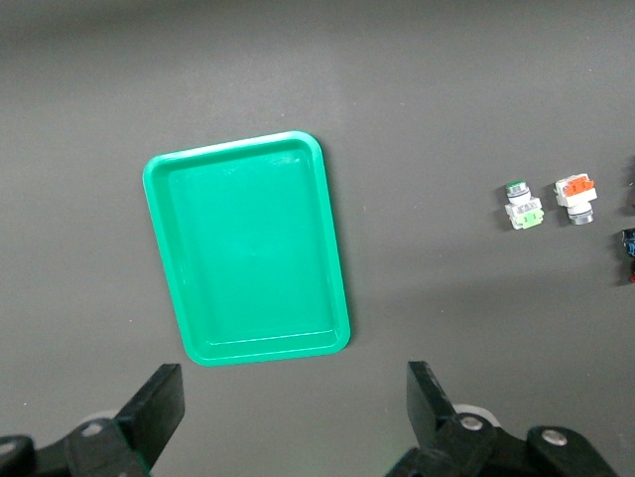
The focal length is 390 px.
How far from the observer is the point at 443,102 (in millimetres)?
520

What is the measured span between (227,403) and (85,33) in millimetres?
608

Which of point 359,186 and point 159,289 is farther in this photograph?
point 159,289

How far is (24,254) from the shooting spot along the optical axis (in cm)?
62.7

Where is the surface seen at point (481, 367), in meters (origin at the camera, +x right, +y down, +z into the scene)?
(0.250, 0.193, 0.593)

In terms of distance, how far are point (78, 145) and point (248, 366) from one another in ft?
1.421

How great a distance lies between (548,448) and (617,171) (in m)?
0.569

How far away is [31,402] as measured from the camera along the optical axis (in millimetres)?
687

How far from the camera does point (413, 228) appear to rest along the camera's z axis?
0.559 m

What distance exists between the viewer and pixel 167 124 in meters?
0.561

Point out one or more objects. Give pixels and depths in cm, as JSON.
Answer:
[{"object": "green tray", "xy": [164, 258], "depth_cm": 57.8}]

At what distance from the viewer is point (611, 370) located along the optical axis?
575mm

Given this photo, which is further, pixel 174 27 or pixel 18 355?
pixel 18 355

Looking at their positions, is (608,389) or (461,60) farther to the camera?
(608,389)

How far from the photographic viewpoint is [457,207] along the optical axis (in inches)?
21.53

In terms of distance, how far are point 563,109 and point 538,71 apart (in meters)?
0.061

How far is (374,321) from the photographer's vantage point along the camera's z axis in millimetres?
594

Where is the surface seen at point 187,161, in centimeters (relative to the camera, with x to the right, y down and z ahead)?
(-19.3, -11.7, 55.4)
